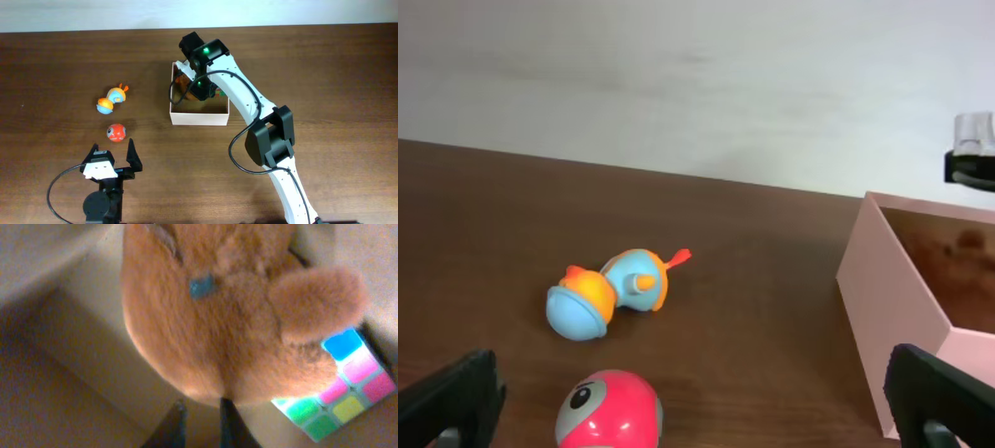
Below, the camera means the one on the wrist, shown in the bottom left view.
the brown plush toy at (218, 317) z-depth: 3.0 inches.
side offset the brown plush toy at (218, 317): Right by 0.3 inches.
